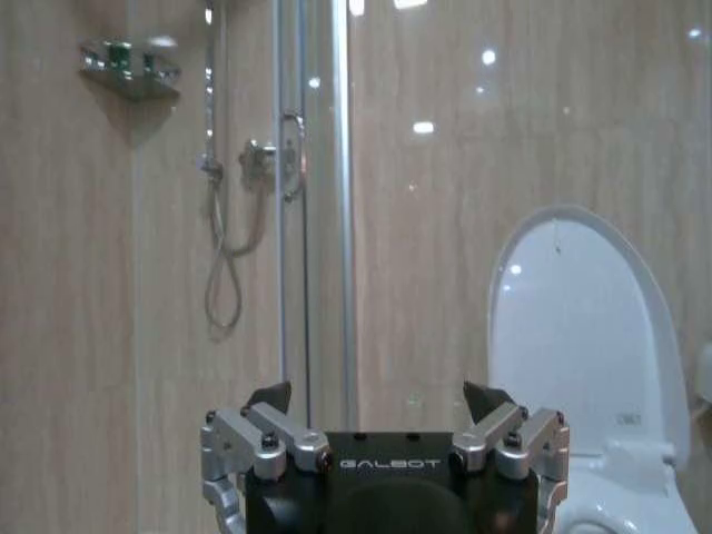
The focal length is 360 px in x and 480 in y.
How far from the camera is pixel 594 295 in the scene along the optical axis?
2.811 feet

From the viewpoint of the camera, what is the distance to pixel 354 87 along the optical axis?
1.236m

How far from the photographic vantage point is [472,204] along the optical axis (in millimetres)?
1161

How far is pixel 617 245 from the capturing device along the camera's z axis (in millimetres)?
855

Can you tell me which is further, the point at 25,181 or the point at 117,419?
the point at 117,419

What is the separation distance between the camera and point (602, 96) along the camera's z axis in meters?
1.095

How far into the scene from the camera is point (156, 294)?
135.4cm

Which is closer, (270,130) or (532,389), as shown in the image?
(532,389)

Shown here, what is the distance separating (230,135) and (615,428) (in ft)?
4.346

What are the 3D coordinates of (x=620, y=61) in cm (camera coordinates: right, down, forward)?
(79.3, -47.9, 108.6)

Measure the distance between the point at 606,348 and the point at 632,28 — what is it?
769 mm

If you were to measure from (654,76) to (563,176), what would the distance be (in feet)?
1.084

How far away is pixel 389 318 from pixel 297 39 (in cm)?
68.0

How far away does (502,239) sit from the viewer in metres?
1.136

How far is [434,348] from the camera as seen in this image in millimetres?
1173

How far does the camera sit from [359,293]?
122.3cm

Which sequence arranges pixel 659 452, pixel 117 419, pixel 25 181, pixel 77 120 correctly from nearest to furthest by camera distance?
pixel 659 452 < pixel 25 181 < pixel 77 120 < pixel 117 419

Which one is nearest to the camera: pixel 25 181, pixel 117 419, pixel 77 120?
pixel 25 181

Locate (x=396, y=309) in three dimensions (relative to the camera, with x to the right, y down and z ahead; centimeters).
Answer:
(12.6, 9.2, 119.9)

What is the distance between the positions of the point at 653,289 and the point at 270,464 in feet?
3.156

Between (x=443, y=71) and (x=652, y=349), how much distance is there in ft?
2.705

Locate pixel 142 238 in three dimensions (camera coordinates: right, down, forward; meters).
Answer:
(-0.818, -0.097, 1.368)

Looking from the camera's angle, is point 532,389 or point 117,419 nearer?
point 532,389
